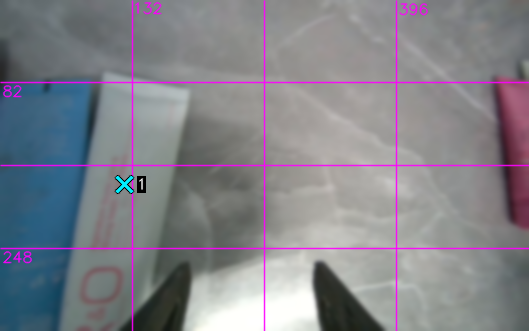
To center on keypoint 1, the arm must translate left.
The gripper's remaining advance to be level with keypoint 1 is 3.2 cm.
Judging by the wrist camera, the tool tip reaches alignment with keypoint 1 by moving up.
